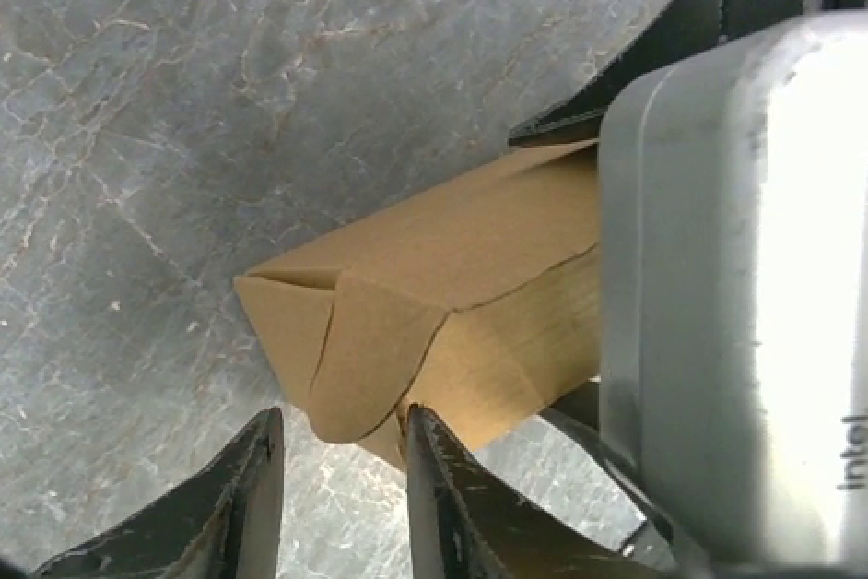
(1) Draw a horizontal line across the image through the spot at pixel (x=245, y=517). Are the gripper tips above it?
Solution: Yes.
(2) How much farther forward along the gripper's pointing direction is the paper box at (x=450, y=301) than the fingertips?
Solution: Estimated 14 millimetres.
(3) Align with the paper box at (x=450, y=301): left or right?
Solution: Right for the paper box at (x=450, y=301).
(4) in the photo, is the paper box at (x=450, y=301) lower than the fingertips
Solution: No.
